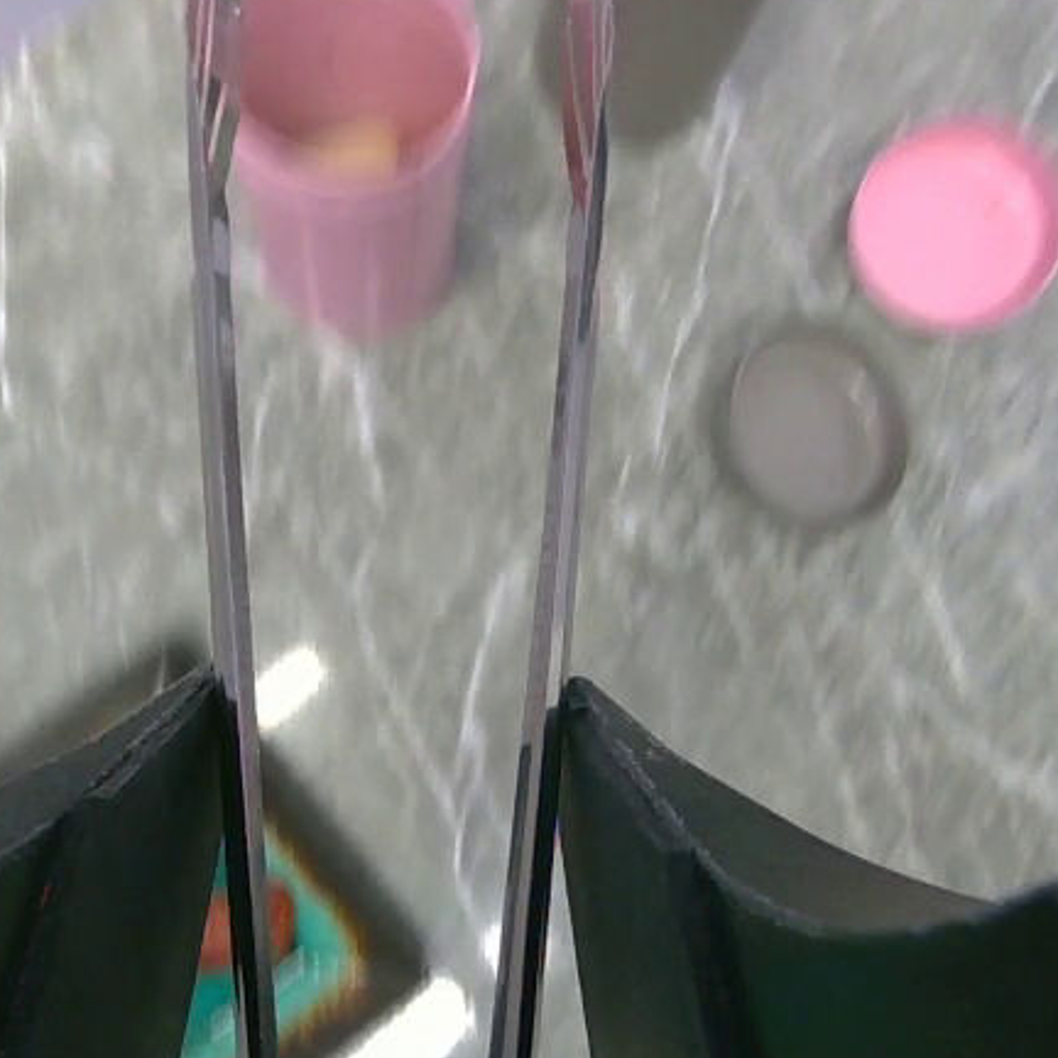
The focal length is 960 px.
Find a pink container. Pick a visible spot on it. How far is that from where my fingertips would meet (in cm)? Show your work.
Where the fingertips would meet: pixel (394, 693), depth ≈ 14.9 cm
Pink container: pixel (356, 253), depth ≈ 41.8 cm
Forward = object depth − fingertip depth = 41.8 − 14.9 = 26.9 cm
Right of the fingertips ≈ -2.7 cm
Down from the fingertips ≈ -16.0 cm
Total distance = √(forward² + right² + down²) = √(26.9² + (-2.7)² + (-16.0)²) = 31.4 cm
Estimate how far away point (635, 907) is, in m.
0.090
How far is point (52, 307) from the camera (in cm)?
50.5
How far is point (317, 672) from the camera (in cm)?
48.6
